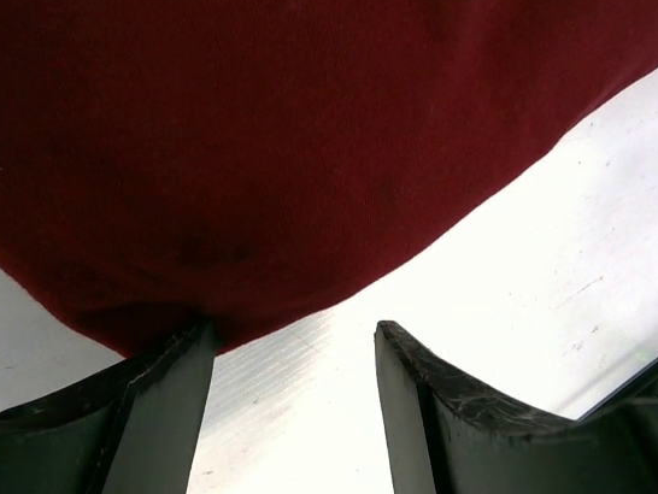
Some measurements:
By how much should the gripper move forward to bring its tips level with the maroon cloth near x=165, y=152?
0.014 m.

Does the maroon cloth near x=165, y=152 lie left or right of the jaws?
Left.

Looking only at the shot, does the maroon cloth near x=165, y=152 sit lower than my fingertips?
No.

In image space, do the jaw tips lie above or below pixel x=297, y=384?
Above.

